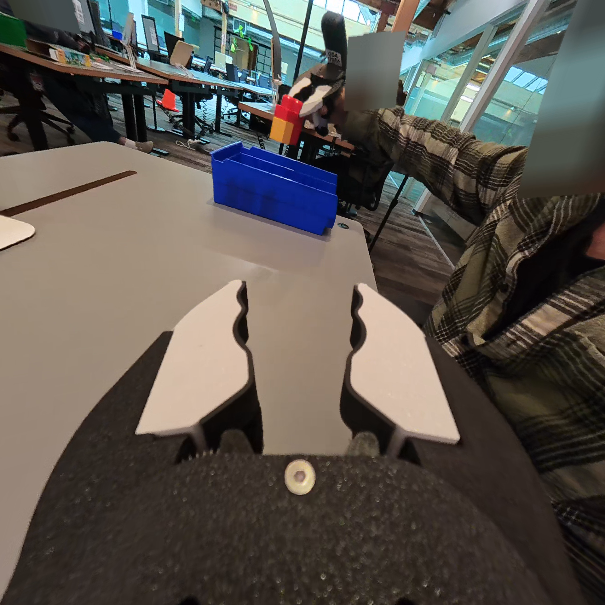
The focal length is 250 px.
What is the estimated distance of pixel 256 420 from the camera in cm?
24.2

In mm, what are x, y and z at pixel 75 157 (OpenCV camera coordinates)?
(-509, -325, 570)

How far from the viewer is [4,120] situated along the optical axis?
2.437 metres

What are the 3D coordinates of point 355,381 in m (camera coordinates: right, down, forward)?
(0.015, 0.023, 0.074)

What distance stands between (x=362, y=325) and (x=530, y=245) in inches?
13.46

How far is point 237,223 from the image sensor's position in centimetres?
54.8

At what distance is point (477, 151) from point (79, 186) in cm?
76.1

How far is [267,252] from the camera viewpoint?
48.7 centimetres

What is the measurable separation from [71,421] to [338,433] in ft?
0.757

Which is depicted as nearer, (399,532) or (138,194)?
(399,532)

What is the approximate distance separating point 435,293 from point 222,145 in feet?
12.740

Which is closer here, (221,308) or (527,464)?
(527,464)

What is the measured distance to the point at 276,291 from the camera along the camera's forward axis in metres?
0.405

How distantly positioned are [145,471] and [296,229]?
0.592m

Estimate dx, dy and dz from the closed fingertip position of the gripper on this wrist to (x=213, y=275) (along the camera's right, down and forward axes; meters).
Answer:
(-0.136, -0.032, 0.246)

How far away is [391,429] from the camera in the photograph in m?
0.064

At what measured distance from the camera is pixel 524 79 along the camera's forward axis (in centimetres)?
295.9

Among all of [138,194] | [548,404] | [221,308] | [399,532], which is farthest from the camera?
[138,194]

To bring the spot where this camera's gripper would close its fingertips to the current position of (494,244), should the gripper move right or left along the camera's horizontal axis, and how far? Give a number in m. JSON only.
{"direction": "right", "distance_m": 0.277}

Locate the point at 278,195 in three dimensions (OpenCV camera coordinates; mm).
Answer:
(-52, -236, 559)

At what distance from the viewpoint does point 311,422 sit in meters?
0.258

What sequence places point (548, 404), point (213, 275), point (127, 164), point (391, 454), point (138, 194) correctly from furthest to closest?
point (127, 164), point (138, 194), point (213, 275), point (548, 404), point (391, 454)

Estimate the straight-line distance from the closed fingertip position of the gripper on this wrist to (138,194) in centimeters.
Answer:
55.0

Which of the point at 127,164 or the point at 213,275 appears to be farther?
the point at 127,164

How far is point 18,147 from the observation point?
209.4cm

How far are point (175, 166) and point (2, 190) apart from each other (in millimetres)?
376

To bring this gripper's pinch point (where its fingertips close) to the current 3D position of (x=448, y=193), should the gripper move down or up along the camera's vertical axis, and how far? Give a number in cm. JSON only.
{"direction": "up", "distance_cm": 22.4}
